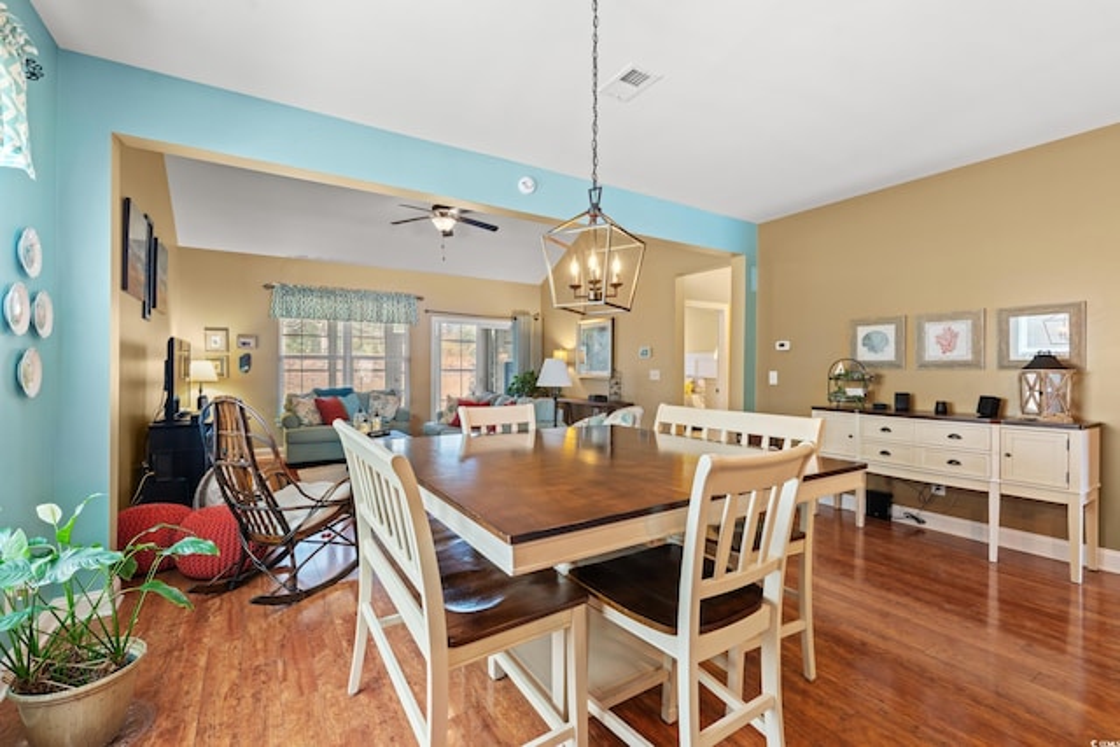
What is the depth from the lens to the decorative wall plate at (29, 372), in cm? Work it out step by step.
Edges: (29, 347), (29, 398)
Actual size across the line of sight ~ 19.4 cm
Size in the image = 398 - 347 = 51 px
Focal length ~ 510 px
Distance from the camera = focal length * actual size / size in the image = 510 * 19.4 / 51 = 194.0 cm
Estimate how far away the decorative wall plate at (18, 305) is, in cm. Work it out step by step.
Edges: (17, 281), (17, 336)
Actual size across the line of sight ~ 19.6 cm
Size in the image = 336 - 281 = 55 px
Distance from the camera = focal length * actual size / size in the image = 510 * 19.6 / 55 = 181.7 cm
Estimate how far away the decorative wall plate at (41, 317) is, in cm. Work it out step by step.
Edges: (43, 290), (43, 338)
Actual size across the line of sight ~ 19.2 cm
Size in the image = 338 - 290 = 48 px
Distance from the camera = focal length * actual size / size in the image = 510 * 19.2 / 48 = 204.0 cm
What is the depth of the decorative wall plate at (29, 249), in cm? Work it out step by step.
Edges: (28, 226), (32, 279)
Actual size across the line of sight ~ 19.9 cm
Size in the image = sqrt((32 - 28)**2 + (279 - 226)**2) = 53 px
Distance from the camera = focal length * actual size / size in the image = 510 * 19.9 / 53 = 191.5 cm
